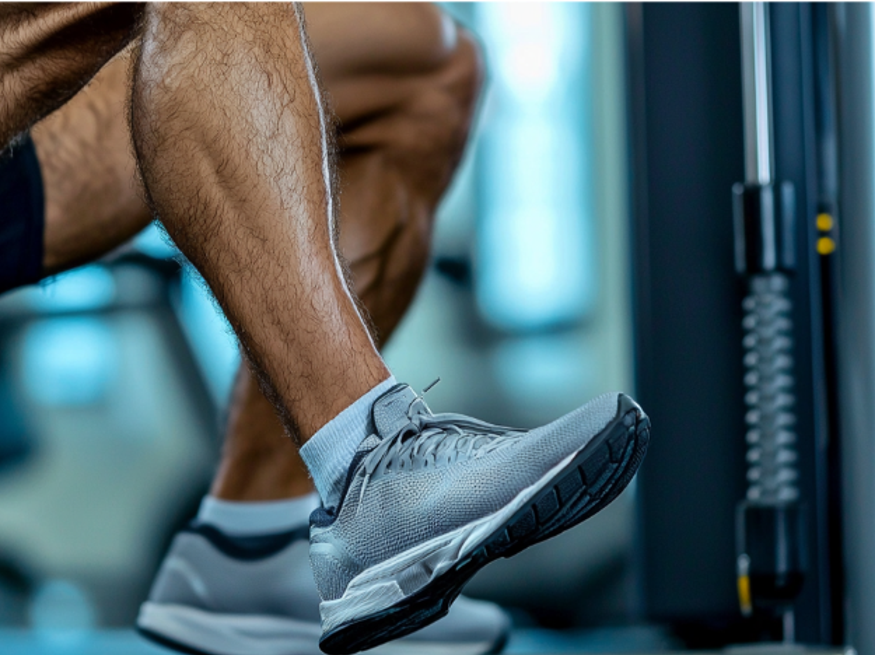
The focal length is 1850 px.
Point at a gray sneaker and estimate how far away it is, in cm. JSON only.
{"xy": [282, 608], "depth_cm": 163.7}
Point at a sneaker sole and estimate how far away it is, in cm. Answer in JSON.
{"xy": [282, 638], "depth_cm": 162.9}
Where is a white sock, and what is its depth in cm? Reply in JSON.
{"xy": [340, 444], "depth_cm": 123.8}
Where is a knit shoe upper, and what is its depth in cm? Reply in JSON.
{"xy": [457, 505], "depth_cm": 118.8}
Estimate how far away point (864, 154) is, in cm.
163.4
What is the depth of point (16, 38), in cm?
132.8
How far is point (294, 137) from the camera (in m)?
1.274
